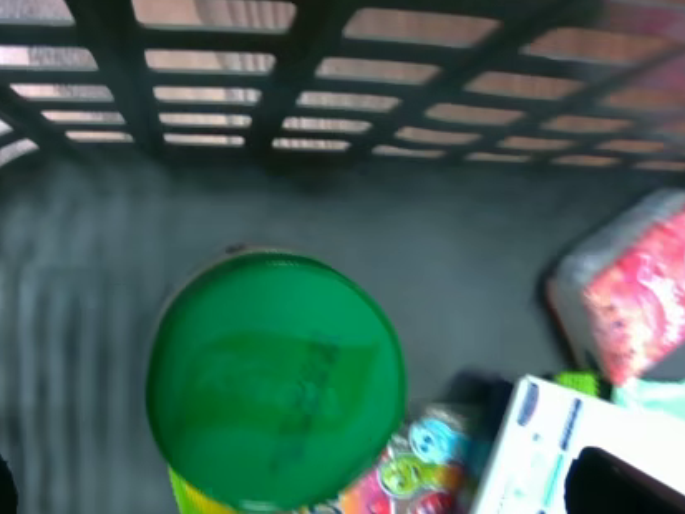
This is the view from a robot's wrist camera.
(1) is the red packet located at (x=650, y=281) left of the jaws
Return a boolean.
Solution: False
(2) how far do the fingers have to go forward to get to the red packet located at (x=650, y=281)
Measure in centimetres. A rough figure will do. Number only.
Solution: 12
